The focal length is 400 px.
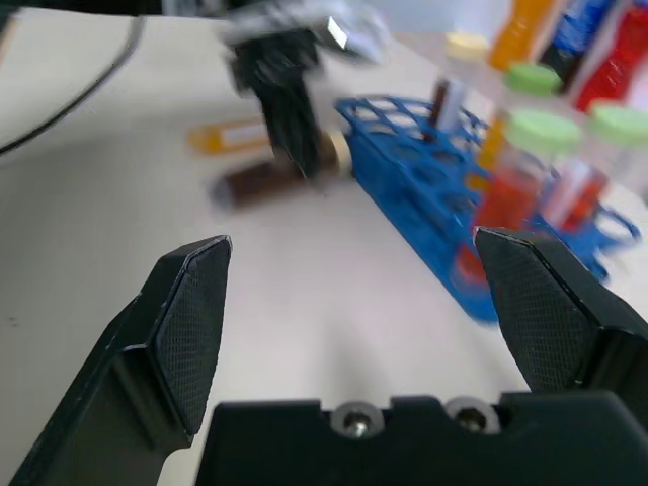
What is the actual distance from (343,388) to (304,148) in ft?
0.532

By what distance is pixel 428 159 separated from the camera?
0.310 meters

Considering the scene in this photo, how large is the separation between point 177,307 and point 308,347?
159 millimetres

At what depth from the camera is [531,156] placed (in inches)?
7.72

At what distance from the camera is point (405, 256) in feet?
0.956

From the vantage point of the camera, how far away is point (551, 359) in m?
0.073

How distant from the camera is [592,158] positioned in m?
0.229

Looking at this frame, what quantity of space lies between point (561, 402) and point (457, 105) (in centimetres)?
33.0

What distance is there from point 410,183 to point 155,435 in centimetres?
24.6

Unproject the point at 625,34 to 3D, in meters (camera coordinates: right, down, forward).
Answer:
(0.398, -0.271, 0.516)

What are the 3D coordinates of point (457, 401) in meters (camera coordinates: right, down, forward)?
(0.018, 0.021, 0.052)

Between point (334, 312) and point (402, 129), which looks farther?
point (402, 129)

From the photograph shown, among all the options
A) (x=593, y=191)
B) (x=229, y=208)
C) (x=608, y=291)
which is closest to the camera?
(x=608, y=291)

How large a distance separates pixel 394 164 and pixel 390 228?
50mm

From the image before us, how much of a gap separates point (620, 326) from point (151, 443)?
0.254ft

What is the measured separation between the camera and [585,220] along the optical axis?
10.20 inches

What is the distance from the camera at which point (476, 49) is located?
30.4 centimetres

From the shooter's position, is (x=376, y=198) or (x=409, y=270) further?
(x=376, y=198)

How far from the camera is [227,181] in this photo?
0.290 metres

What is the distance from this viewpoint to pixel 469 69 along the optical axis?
31.5 centimetres

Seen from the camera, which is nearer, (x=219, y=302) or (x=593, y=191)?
(x=219, y=302)

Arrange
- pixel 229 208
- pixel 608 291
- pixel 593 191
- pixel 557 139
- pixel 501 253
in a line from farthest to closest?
1. pixel 229 208
2. pixel 593 191
3. pixel 557 139
4. pixel 501 253
5. pixel 608 291

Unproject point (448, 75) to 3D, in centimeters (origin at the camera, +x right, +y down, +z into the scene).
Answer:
(10.5, -13.7, 32.6)
